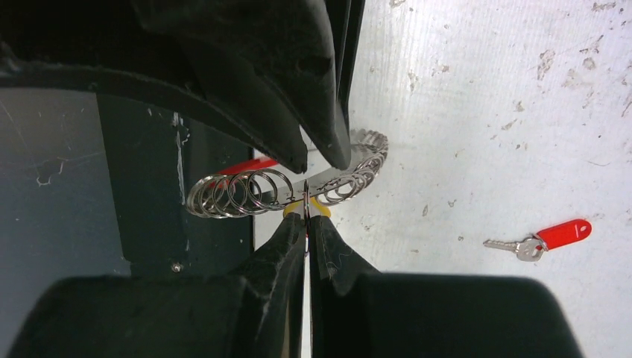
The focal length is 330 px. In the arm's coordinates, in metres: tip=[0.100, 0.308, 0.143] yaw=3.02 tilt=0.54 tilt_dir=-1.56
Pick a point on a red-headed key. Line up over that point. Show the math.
Red-headed key: at (551, 237)
Going straight down, the gripper lands at: (322, 146)
Gap right in the image ≈ 0.209 m
Gap up in the image ≈ -0.079 m
Image right, in the arm's axes = (cos(yaw), sin(yaw)) = (cos(3.02), sin(3.02)) = (-0.993, 0.121)
Image up, in the arm's axes = (-sin(yaw), cos(yaw)) = (-0.121, -0.993)
Move = gap right × image right + gap up × image up = 0.209 × (-0.993, 0.121) + (-0.079) × (-0.121, -0.993) = (-0.198, 0.104) m
New position = tip + move = (0.100, 0.308) + (-0.198, 0.104) = (-0.098, 0.412) m
Distance to move = √((-0.198)² + 0.104²) = 0.224 m
Lined up before moving (within 0.02 m)? 0.224 ≥ 0.02, so no
